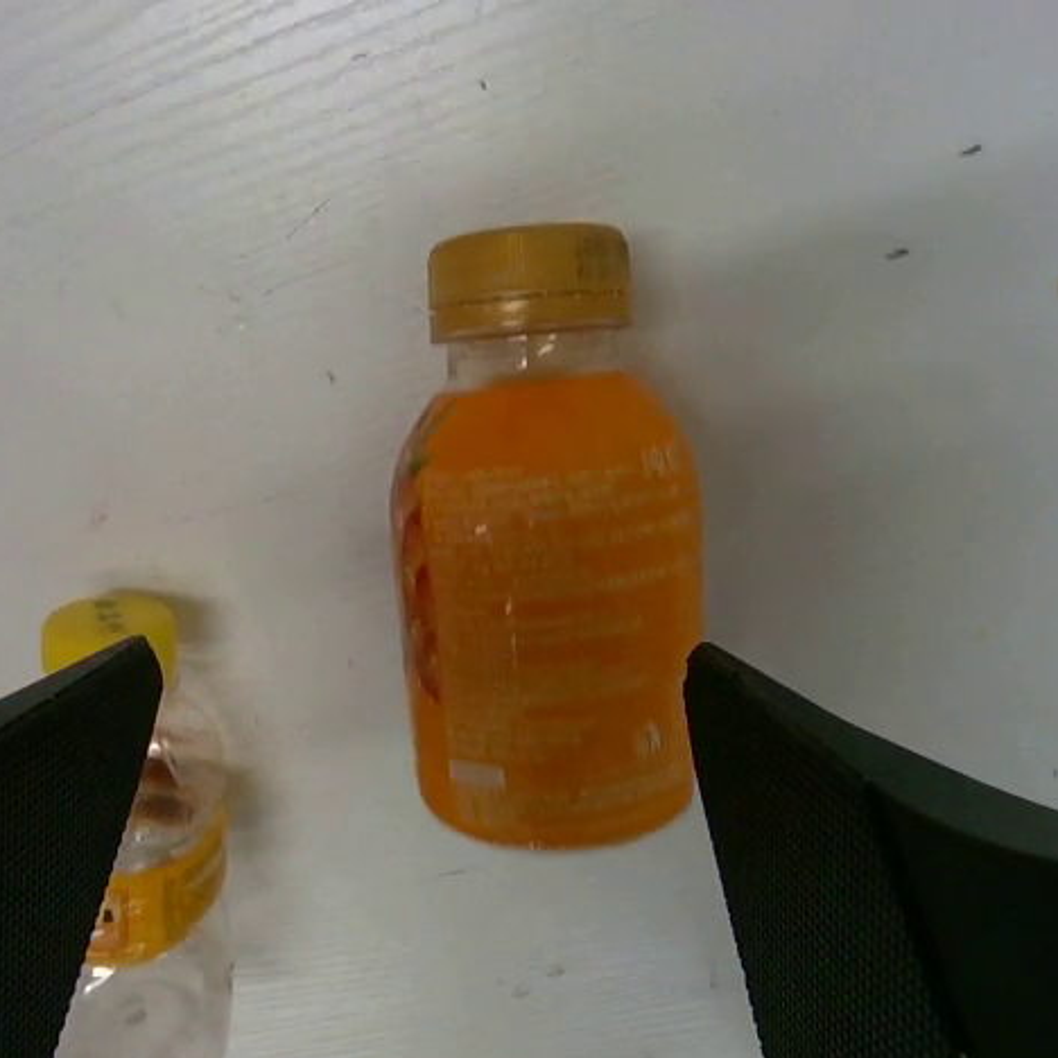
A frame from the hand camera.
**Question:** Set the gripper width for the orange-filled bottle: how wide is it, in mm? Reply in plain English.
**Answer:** Probably around 58 mm.

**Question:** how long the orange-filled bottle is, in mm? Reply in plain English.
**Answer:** About 114 mm, I think.

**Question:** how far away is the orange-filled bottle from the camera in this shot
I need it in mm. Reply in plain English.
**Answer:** 154 mm, roughly.

